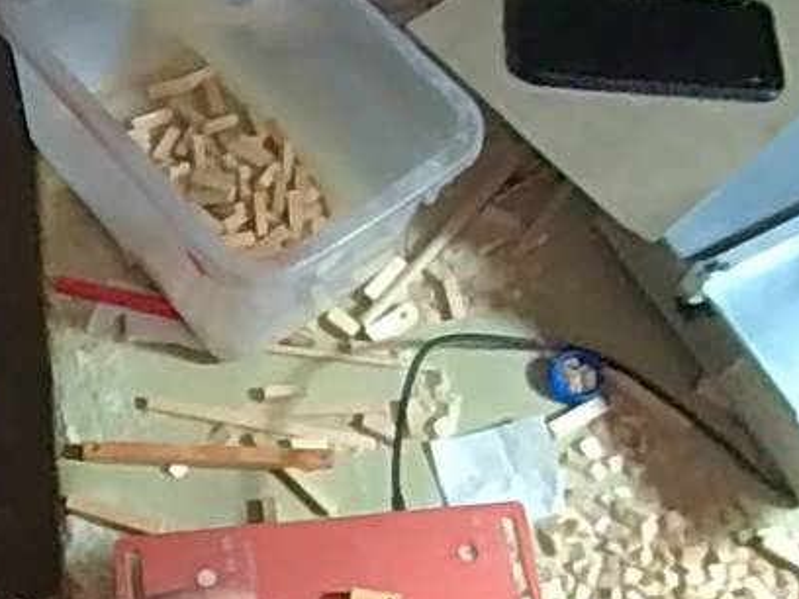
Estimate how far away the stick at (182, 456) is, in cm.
66.8
